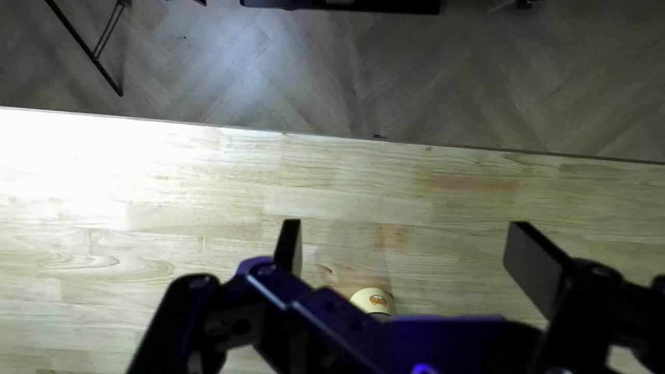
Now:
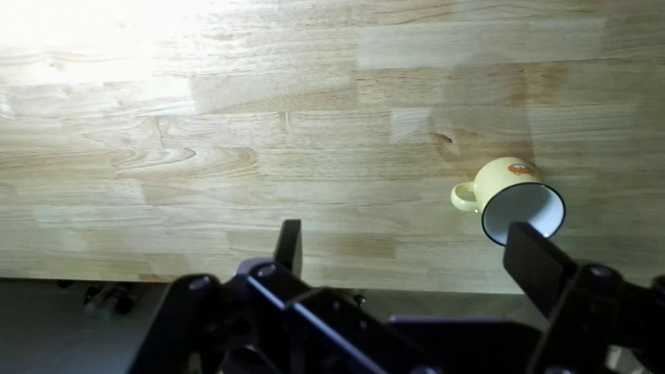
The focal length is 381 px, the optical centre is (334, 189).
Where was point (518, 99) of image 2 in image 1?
[379, 247]
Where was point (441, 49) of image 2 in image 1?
[325, 207]
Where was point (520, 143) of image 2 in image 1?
[381, 277]
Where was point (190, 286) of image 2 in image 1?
on the gripper
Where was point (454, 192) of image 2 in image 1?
hidden
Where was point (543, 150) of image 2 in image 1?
[398, 284]
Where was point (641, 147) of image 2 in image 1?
[463, 288]
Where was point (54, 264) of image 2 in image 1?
out of view
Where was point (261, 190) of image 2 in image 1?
hidden
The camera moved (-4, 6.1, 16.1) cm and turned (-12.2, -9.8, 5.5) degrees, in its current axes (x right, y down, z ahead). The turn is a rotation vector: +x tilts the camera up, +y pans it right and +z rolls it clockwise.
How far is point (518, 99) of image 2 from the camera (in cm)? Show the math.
Match in image 1: (379, 247)
Lens distortion: small
With the camera's turn undone = (379, 247) rotated by (12.2, 9.8, -5.5) degrees = (448, 158)
Disparity in x = 448 − 518 = -70 px
Pixels from centre = 448 − 334 = 114 px
Depth = (focal length × move right − pixels from centre × move ahead) / disparity = (381 × (-4) − 114 × 16.1) / (-70) = (-1524 − 1835.4) / (-70) = -3359.4 / (-70) = 48.0 cm
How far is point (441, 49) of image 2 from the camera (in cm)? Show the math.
Match in image 1: (325, 207)
Lens distortion: small
With the camera's turn undone = (325, 207) rotated by (12.2, 9.8, -5.5) degrees = (389, 123)
Disparity in y = 123 − 49 = 74 px
Pixels from centre = 123 − 189 = -66 px
Depth = (focal length × move down − pixels from centre × move ahead) / disparity = (381 × 6.1 − (-66) × 16.1) / 74 = (2324.1 − (-1062.6)) / 74 = 3386.7 / 74 = 45.8 cm
